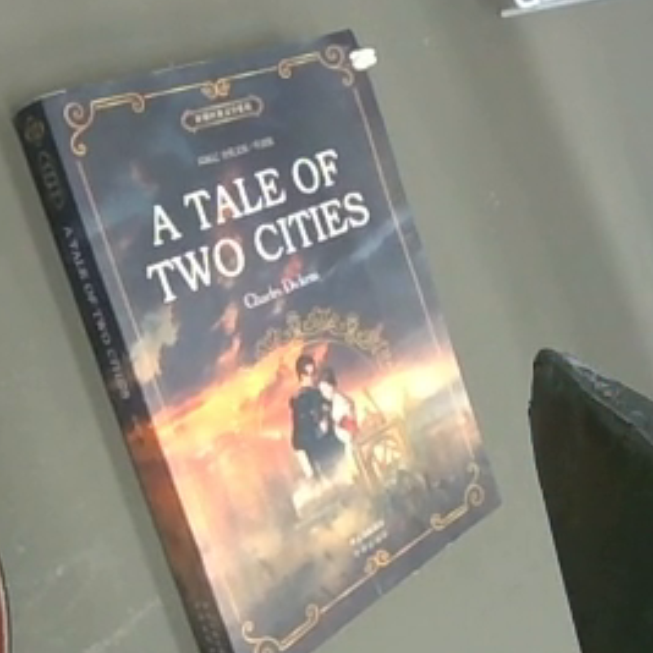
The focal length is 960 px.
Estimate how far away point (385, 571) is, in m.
0.359
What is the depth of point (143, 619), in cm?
31.5
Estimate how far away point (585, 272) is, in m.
0.527
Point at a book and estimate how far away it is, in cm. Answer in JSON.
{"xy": [226, 206], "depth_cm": 34.3}
